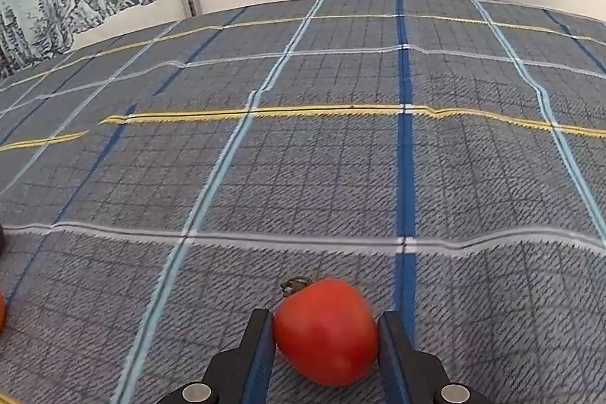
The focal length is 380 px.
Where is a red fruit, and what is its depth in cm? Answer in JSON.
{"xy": [325, 331], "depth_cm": 10.8}
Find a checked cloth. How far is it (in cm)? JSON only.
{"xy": [446, 185], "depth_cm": 18.7}
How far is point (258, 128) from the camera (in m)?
0.240
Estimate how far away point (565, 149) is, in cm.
20.0
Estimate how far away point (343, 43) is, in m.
0.330
